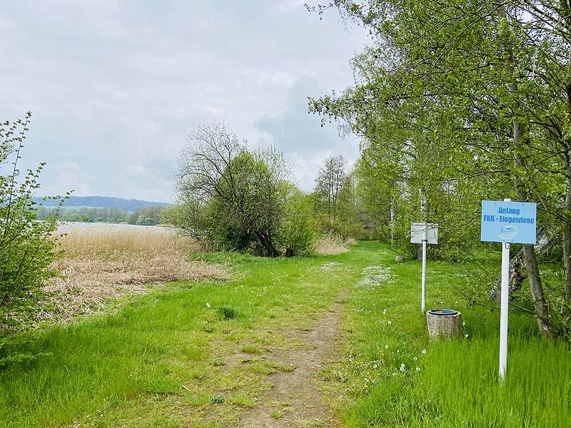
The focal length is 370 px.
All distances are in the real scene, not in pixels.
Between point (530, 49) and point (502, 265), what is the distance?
247 centimetres

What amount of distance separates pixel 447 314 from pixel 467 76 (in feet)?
11.1

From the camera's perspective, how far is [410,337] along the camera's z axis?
5.90 m

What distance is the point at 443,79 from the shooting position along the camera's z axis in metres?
4.93

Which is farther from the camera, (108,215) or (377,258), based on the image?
(377,258)

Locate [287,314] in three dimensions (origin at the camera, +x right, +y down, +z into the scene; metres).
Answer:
(0.05, 2.17, 8.01)

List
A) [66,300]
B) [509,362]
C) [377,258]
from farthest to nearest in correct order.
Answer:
[377,258], [66,300], [509,362]

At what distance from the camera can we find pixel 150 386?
413 cm

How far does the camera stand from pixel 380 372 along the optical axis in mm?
4434

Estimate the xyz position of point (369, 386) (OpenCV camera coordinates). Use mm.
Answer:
(934, 1920, 4125)

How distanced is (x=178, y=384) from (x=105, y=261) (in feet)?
30.7

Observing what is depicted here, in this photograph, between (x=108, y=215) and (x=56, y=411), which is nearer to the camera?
(x=56, y=411)

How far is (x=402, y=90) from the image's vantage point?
5.66 metres

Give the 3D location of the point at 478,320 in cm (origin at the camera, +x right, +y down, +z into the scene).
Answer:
(311, 172, 597)

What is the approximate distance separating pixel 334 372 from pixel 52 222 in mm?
4238

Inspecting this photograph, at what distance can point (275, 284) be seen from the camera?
1133 centimetres

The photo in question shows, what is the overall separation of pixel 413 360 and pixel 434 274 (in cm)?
1010

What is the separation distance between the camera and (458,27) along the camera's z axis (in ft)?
15.4

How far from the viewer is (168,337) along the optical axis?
5.84 metres

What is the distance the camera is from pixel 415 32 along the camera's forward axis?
529cm

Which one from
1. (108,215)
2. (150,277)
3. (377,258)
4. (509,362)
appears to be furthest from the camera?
(377,258)

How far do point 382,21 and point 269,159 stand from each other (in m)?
15.4

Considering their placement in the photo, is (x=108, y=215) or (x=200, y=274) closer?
(x=200, y=274)
